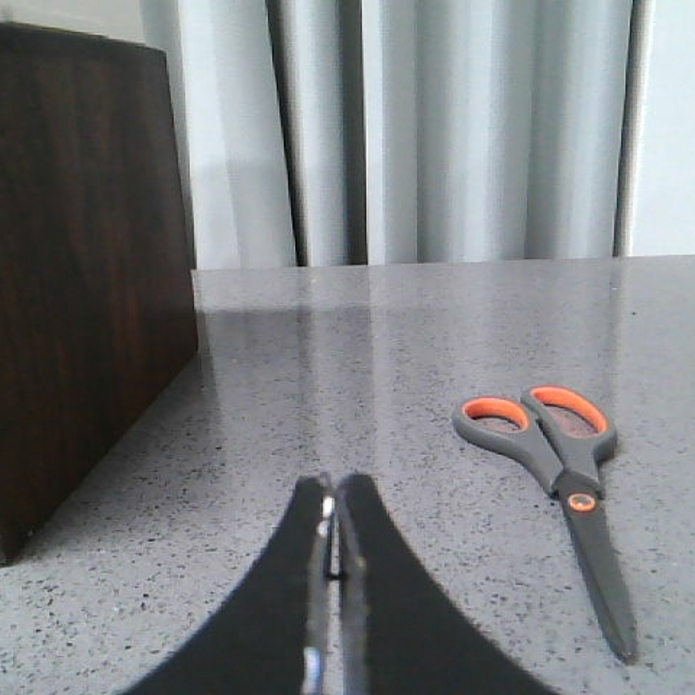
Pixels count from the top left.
To centre the scissors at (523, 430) in a zoomed-in view, which direction should the view window pan, right or left? Right
Which way, leftward or rightward in the camera's view, must the dark wooden block at (23, 151) be slid to knock into the scissors? Rightward
In the camera's view, shifting the gripper which way, right or left, would widen the sideways gap to the dark wooden block at (23, 151)? Right
If the image is covered over from the top downward, is the scissors hidden before the dark wooden block at (23, 151)? No
